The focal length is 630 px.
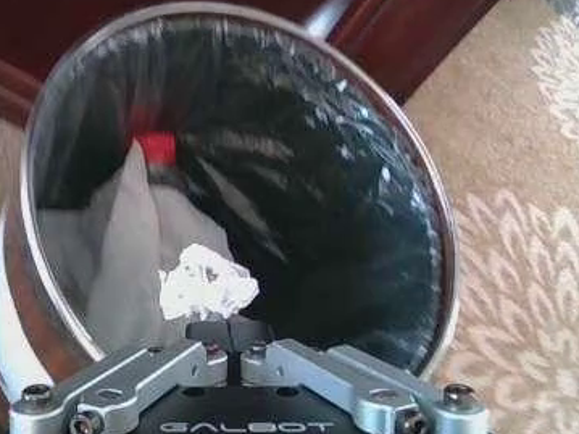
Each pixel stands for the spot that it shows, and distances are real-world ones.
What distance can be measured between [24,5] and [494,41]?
714 mm

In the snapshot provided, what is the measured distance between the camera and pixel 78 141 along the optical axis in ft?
1.20

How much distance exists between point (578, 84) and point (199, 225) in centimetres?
82.0

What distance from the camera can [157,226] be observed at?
0.40m

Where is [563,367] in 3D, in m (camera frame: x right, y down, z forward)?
(0.303, 0.167, 0.761)

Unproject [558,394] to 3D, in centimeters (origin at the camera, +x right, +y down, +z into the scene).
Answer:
(28.9, 19.2, 74.1)

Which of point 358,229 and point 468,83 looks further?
point 468,83

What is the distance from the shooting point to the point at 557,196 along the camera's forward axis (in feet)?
2.92

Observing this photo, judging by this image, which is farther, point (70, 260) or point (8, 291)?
point (70, 260)

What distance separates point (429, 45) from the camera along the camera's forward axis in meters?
0.44

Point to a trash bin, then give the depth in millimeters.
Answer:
(34, 328), 277 millimeters

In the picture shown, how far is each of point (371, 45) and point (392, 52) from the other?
1.5 centimetres

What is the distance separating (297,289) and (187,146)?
0.13 m

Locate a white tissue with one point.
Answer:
(205, 278)

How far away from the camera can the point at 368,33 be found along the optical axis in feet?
1.43

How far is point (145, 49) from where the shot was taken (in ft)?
1.07

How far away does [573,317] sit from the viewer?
31.71 inches

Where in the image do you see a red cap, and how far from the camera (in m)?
(157, 146), 0.418 m

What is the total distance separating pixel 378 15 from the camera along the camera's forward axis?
426mm

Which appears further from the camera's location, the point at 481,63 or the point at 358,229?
the point at 481,63
